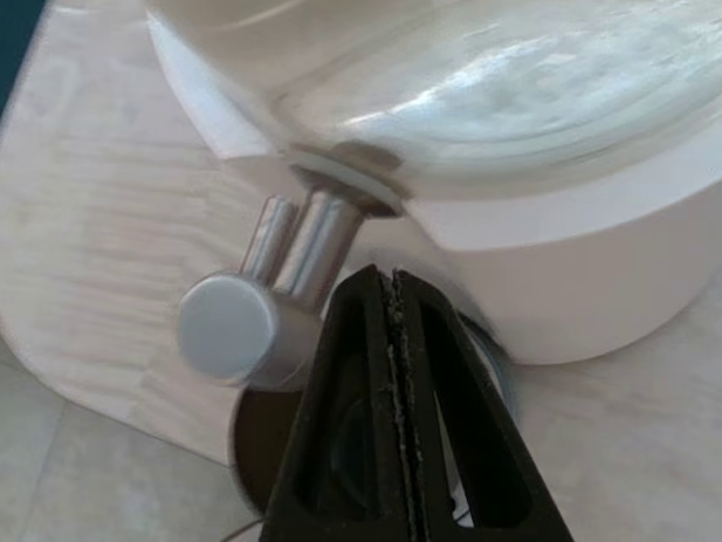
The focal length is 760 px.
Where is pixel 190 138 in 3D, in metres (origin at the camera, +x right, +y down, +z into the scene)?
(-0.116, -0.087, 0.505)

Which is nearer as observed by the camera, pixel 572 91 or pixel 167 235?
pixel 572 91

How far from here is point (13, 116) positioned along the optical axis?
548 millimetres

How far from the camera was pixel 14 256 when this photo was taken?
51.6 cm

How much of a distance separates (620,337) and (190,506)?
105.5 centimetres

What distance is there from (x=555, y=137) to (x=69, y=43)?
477mm

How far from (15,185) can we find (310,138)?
16.63 inches

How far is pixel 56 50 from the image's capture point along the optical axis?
554 mm

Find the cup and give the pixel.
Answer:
(268,437)

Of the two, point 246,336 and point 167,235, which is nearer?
point 246,336

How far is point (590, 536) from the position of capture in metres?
0.378

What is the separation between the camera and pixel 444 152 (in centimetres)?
18.0

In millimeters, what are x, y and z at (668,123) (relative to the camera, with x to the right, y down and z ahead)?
(69, -33, 177)

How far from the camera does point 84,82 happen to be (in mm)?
540

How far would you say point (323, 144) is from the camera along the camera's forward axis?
0.182 m

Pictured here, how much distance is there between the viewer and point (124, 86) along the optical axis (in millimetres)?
530

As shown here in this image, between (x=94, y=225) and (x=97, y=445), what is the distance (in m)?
0.943

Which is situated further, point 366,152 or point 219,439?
point 219,439

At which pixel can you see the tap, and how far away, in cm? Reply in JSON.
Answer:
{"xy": [242, 314], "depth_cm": 16.6}
